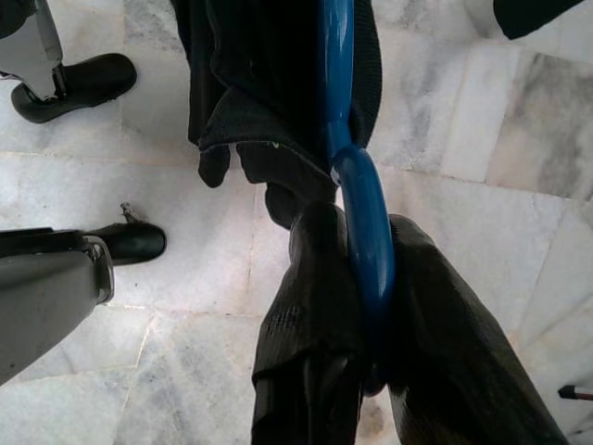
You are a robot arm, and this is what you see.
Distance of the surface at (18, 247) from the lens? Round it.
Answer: The depth is 27 cm.
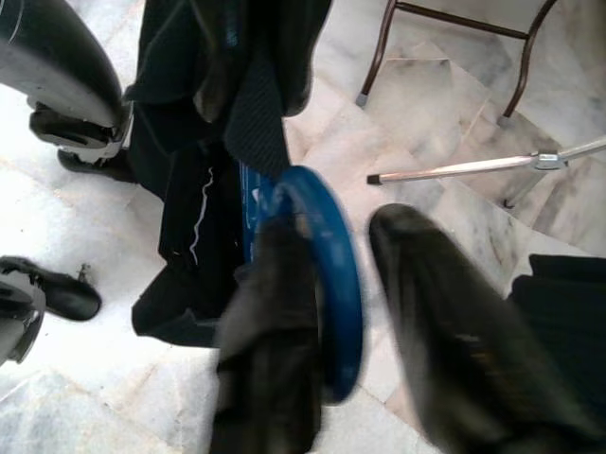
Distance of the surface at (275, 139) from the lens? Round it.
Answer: The depth is 12 cm.
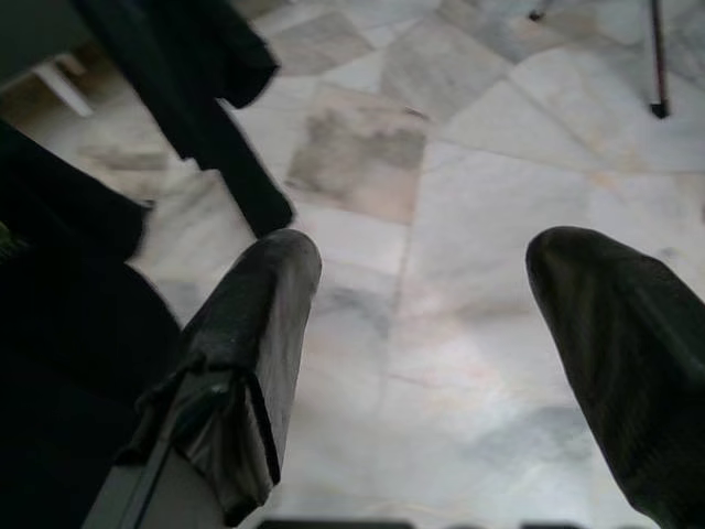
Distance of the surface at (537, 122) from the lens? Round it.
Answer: The depth is 92 cm.
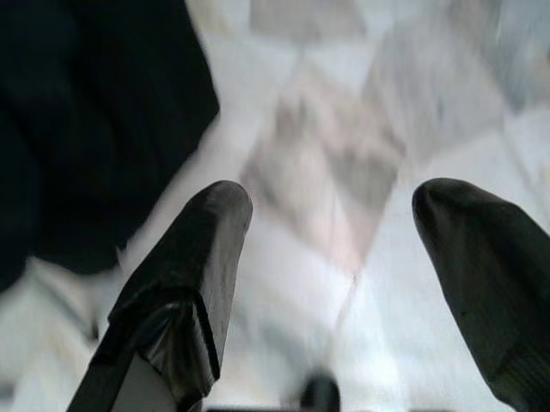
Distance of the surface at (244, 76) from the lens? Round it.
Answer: The depth is 82 cm.
